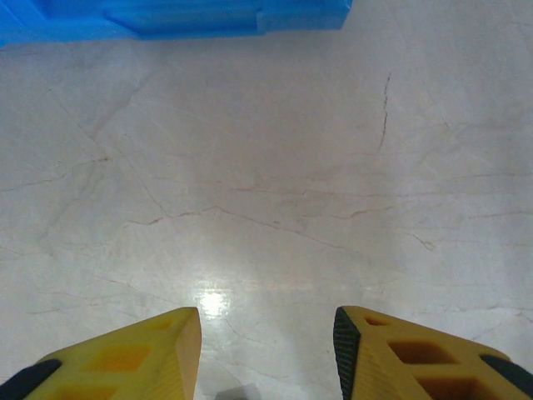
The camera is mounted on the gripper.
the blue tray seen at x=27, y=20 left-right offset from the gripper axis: Left by 11.3cm.
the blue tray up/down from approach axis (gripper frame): Up by 8.1cm.
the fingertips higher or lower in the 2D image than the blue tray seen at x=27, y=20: Lower.
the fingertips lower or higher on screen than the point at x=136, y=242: Lower.
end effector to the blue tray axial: 10.7cm.
